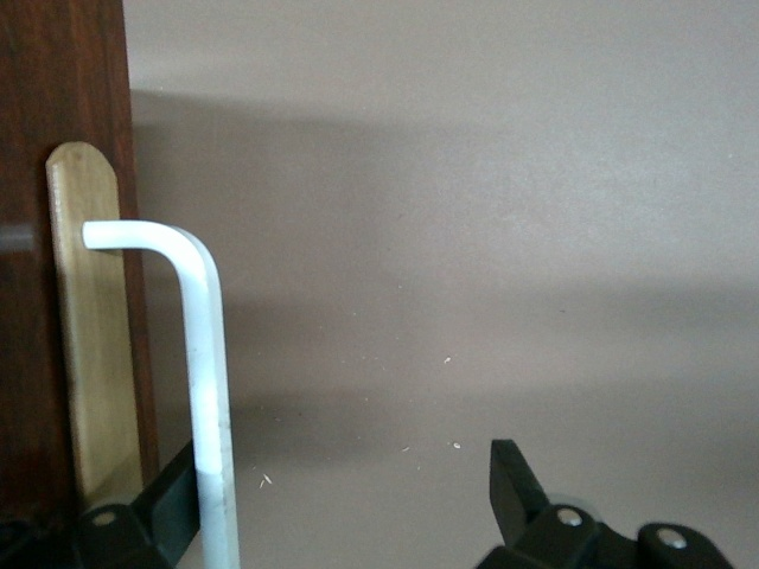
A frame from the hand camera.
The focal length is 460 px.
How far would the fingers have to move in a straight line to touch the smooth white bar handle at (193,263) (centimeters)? Close to 9.3 cm.
